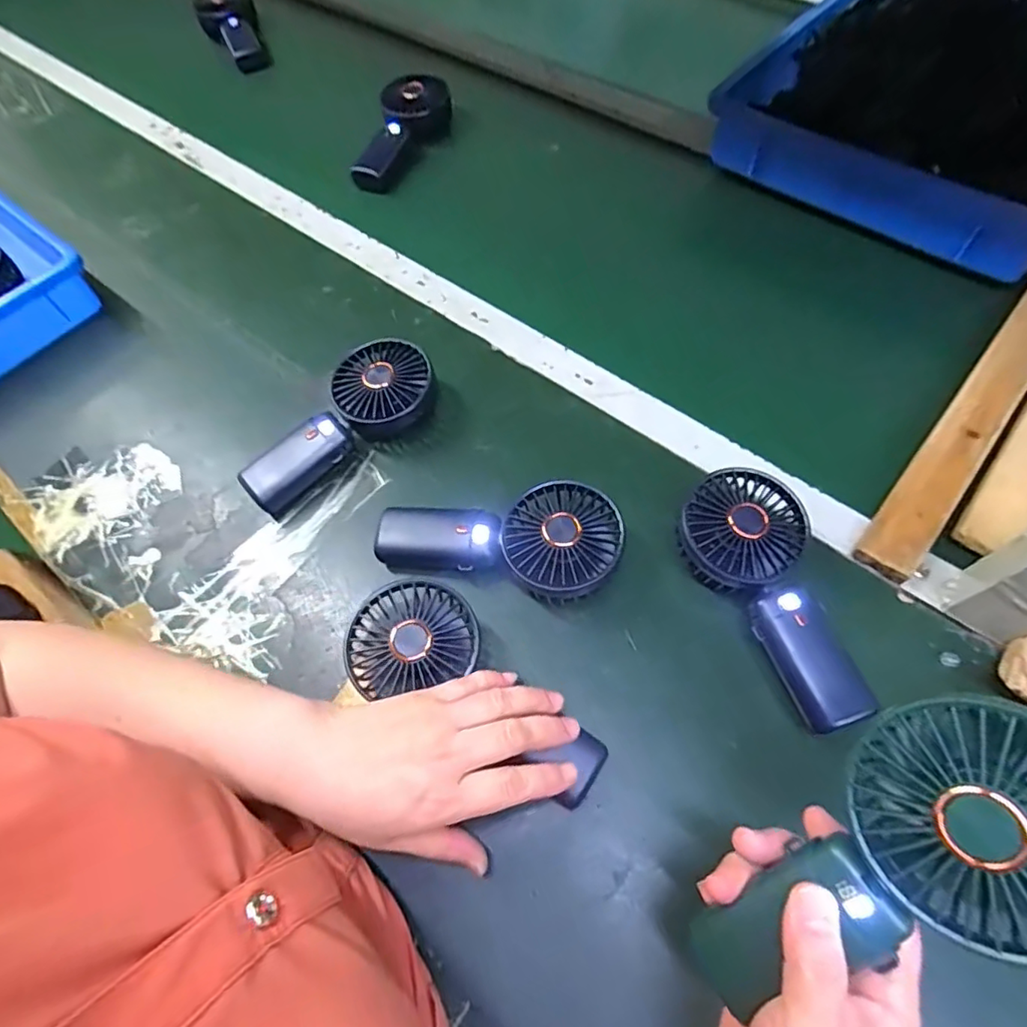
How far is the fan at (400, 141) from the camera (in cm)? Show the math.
Endpoints: (430, 74), (383, 194)
Actual size: about 15.6 cm
Apparent size = sqrt((430 - 383)^2 + (194 - 74)^2) = 129 px
Focal length: about 570 px
Distance = focal length * actual size / apparent size = 570 * 15.6 / 129 = 68.9 cm
